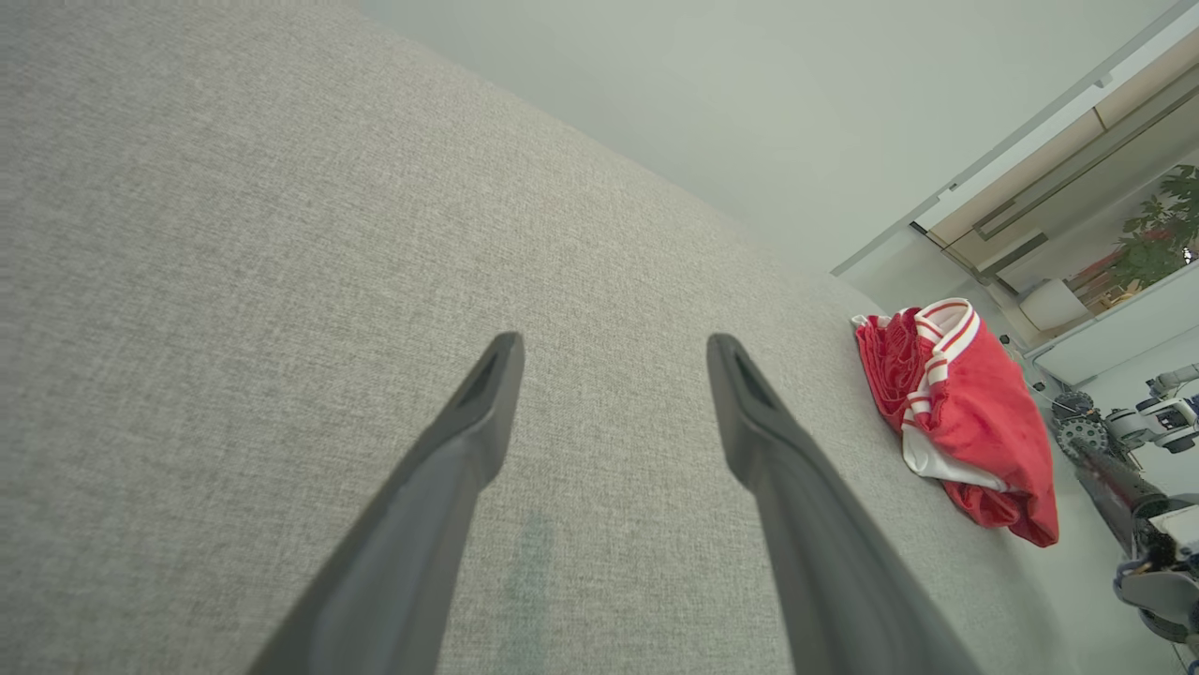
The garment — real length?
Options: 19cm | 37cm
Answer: 19cm
